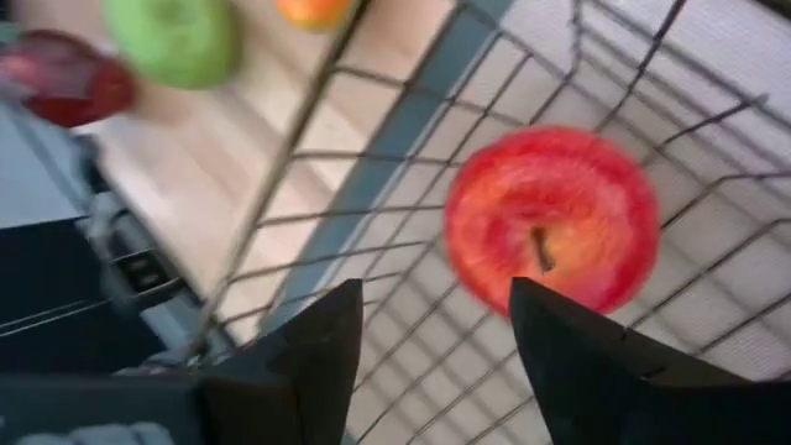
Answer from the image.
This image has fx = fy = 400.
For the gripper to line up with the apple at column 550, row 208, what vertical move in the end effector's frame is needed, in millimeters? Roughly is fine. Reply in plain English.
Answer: From the hand camera's perspective, the apple at column 550, row 208 is offset from the gripper centerline by 15 mm up.
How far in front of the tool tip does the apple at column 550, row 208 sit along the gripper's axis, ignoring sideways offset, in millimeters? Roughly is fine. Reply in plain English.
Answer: The forward distance from the fingertips along the tool axis to the apple at column 550, row 208 is 28 mm.
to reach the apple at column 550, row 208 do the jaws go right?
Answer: yes
